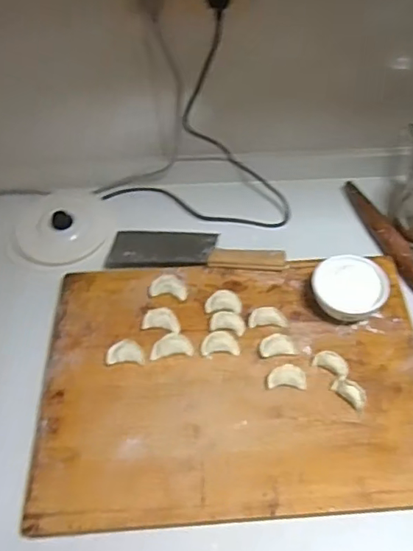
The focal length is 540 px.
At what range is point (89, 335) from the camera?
29.76 inches

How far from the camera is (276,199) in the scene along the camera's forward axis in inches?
35.96

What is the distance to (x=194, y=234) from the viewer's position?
2.877 feet

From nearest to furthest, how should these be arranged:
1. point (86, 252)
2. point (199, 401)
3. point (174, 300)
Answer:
point (199, 401), point (174, 300), point (86, 252)

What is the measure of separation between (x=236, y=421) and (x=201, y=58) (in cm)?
50.0

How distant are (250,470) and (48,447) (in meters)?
0.245

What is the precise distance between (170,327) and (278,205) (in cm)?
30.2

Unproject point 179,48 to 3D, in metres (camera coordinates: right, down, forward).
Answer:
(-0.037, -0.319, 0.753)

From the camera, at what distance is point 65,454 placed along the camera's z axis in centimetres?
66.6

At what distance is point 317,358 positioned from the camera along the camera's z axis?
71.6 cm

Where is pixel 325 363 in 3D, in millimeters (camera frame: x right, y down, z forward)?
(155, 115, 711)

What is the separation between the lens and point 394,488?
0.625 metres

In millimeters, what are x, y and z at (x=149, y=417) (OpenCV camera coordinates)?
(-71, 176, 685)

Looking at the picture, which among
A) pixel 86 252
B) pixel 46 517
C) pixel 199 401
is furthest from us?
pixel 86 252

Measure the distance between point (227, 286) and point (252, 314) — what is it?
6.6 centimetres

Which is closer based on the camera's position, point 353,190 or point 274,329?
point 274,329

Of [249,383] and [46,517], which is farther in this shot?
[249,383]

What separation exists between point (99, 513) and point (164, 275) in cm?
32.8

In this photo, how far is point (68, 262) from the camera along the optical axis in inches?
34.50

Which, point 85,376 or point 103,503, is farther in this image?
point 85,376

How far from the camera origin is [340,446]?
660 mm

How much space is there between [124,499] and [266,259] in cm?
38.2

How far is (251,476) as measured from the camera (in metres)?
0.648
